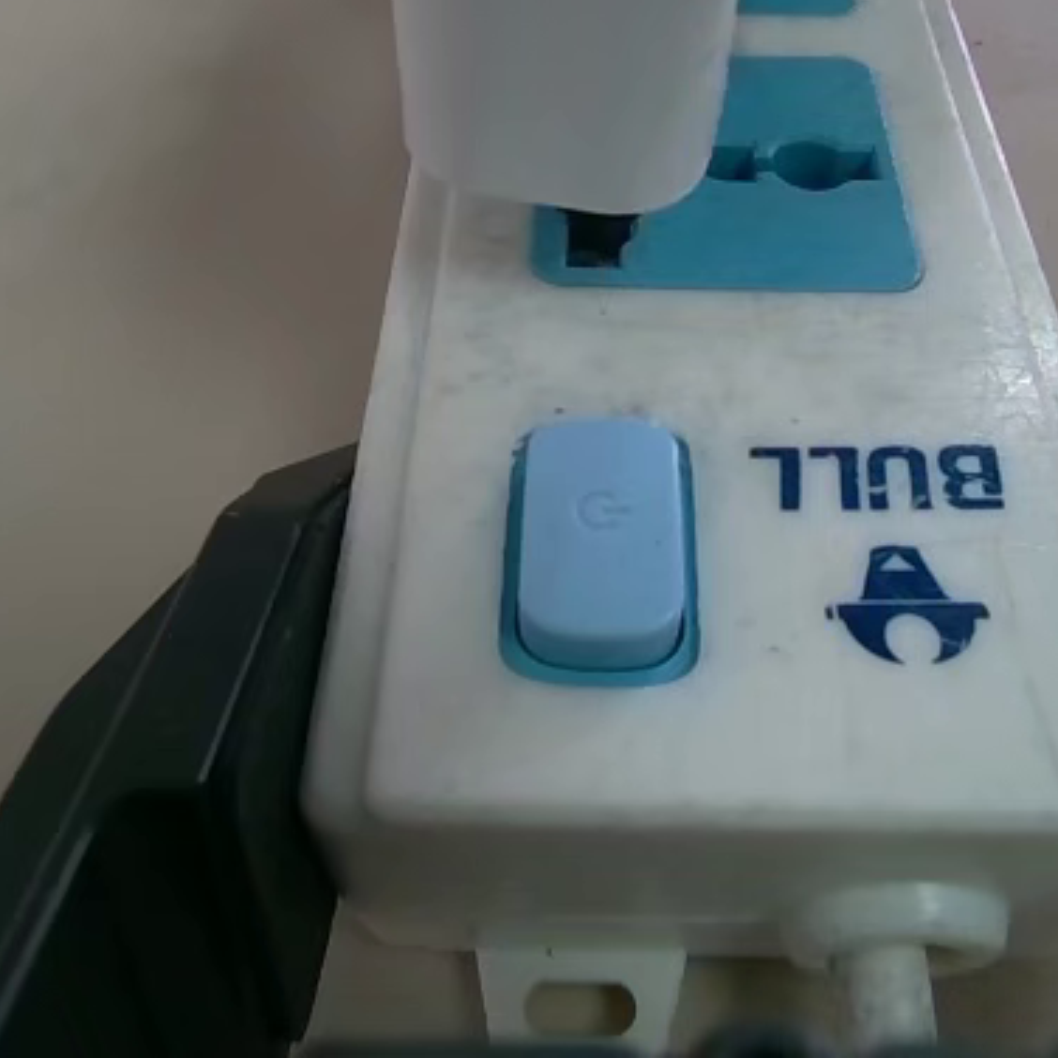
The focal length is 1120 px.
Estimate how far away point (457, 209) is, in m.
0.101
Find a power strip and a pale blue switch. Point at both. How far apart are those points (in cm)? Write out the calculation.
Power strip: pixel (977, 783), depth: about 6.8 cm
Pale blue switch: pixel (603, 516), depth: about 7.7 cm
Gap across the image: about 2.8 cm
Depth gap = 7.7 - 6.8 = 0.9 cm
Total distance = sqrt(gap across the image^2 + depth gap^2) = sqrt(2.8^2 + 0.9^2) = 2.9 cm
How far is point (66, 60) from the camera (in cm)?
16.0
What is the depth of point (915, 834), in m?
0.067
